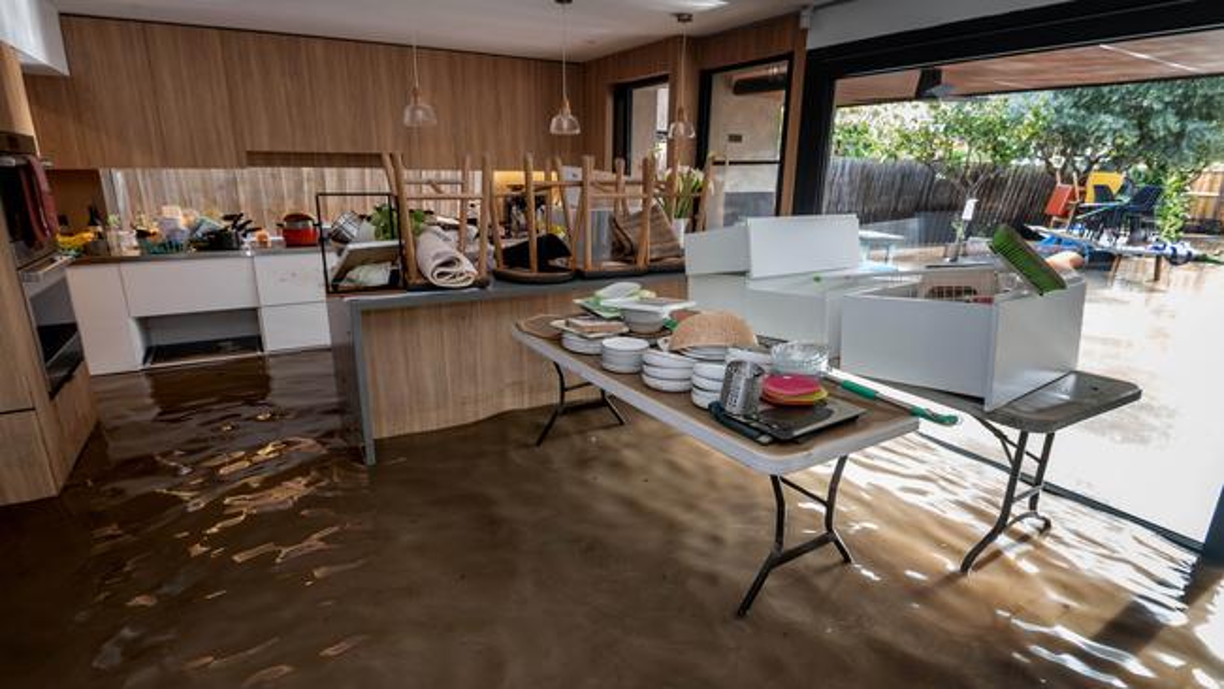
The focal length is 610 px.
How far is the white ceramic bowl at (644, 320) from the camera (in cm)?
215.4
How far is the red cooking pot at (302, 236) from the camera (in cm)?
468.4
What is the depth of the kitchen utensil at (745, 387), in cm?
152.0
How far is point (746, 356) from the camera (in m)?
1.761
